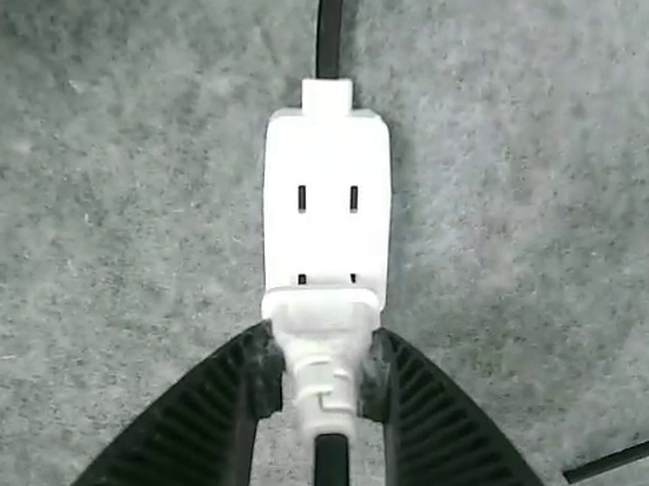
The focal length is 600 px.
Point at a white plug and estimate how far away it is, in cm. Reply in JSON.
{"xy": [327, 167], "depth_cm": 13.7}
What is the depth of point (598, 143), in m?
0.157
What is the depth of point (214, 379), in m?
0.108
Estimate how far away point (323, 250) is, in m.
0.143
